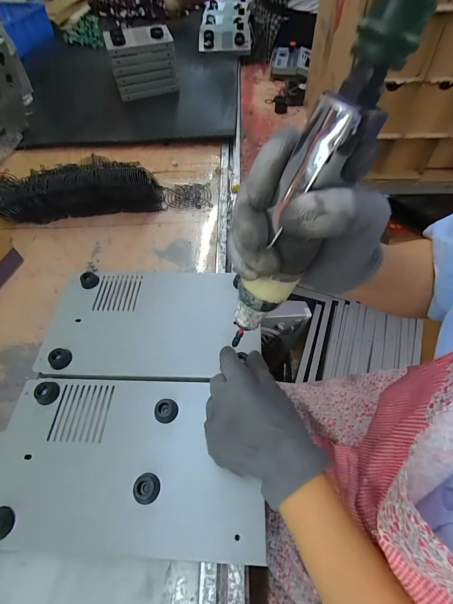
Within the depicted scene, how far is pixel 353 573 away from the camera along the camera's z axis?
0.20 metres

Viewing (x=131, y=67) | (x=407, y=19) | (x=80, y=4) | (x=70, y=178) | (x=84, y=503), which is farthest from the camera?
(x=80, y=4)

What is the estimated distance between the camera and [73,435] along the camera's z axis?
1.015 ft

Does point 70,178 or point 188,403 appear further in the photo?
point 70,178

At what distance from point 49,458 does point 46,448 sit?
0.01 meters

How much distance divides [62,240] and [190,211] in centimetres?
21.9

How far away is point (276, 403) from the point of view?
264 mm

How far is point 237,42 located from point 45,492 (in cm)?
104.4

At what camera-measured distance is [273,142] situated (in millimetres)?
166

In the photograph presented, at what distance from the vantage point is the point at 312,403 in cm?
41.1

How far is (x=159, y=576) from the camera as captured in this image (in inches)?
10.14

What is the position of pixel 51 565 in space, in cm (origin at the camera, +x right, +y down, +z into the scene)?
(-15.5, 23.4, 26.3)

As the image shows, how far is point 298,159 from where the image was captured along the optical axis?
0.15 m

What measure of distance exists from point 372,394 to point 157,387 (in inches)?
11.21

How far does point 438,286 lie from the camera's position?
28.5 cm

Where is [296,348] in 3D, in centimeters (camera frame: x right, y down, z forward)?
(20.3, 13.5, 85.4)

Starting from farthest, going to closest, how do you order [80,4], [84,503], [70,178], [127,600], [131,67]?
1. [80,4]
2. [131,67]
3. [70,178]
4. [84,503]
5. [127,600]

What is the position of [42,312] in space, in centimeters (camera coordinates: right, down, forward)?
(-25.6, 1.5, 41.2)

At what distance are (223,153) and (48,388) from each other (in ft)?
1.71

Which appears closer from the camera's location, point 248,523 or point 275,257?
point 275,257

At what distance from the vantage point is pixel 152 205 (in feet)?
1.71

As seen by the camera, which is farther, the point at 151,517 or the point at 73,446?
the point at 73,446

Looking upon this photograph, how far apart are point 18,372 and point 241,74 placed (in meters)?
0.89
